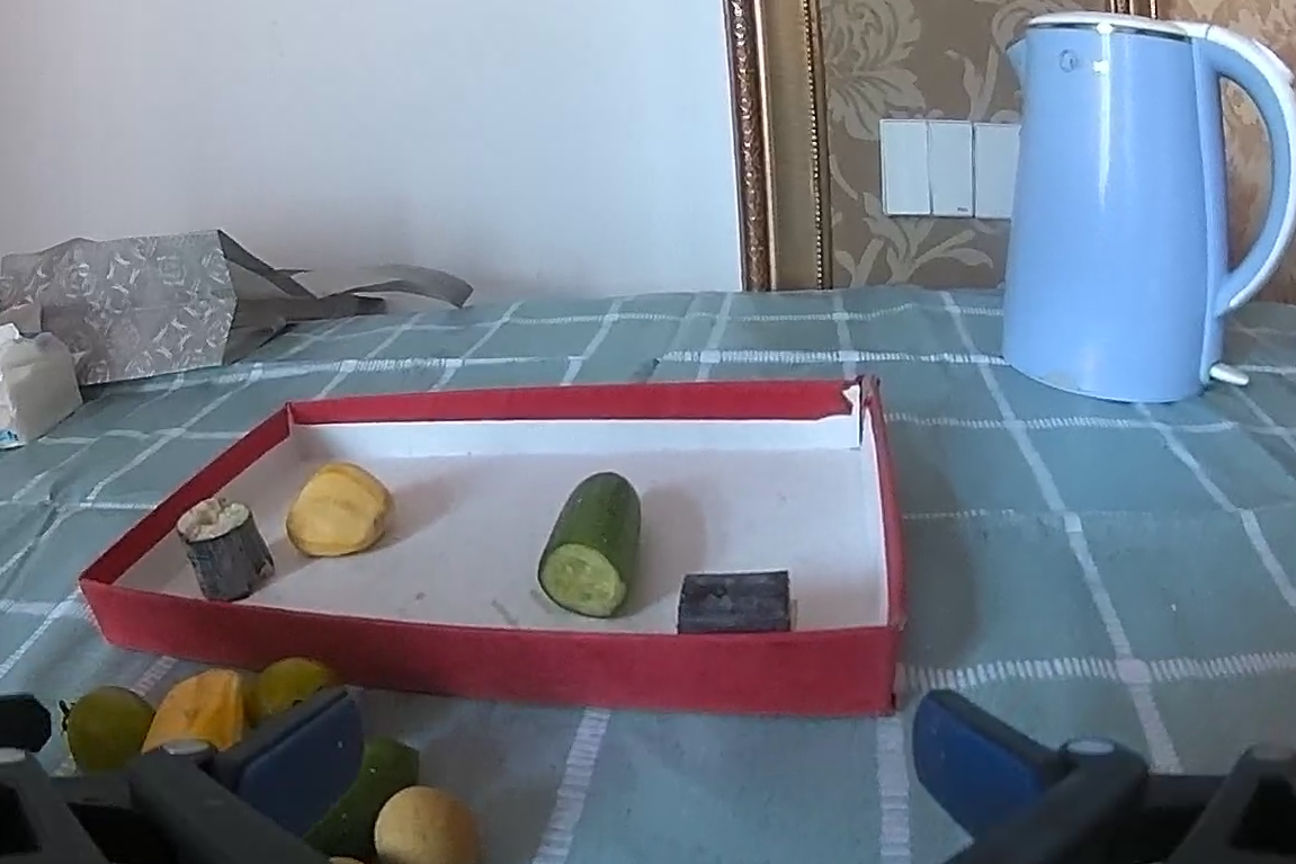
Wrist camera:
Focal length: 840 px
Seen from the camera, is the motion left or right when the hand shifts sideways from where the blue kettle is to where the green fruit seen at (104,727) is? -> left
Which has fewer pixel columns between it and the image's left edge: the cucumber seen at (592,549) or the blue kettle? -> the cucumber
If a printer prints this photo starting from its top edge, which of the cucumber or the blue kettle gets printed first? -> the blue kettle
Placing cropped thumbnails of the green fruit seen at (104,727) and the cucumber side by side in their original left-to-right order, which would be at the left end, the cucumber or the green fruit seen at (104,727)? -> the green fruit
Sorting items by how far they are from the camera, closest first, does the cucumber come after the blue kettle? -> no
